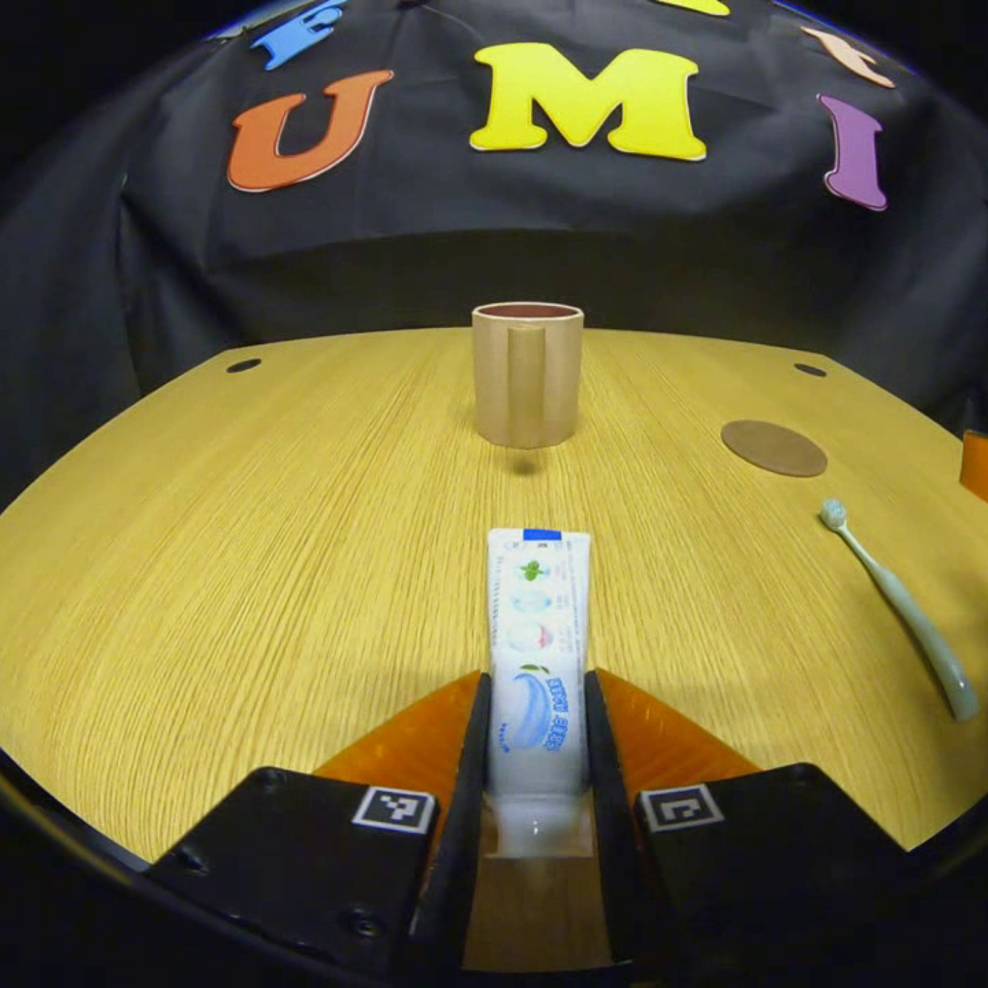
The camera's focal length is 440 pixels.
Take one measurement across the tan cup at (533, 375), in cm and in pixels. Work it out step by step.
Physical size ≈ 6.9 cm
Edge pixels: (474, 375), (579, 375)
Apparent size = 579 - 474 = 105 px
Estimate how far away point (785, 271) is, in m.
0.516
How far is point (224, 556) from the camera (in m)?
0.193
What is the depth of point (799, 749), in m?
0.120
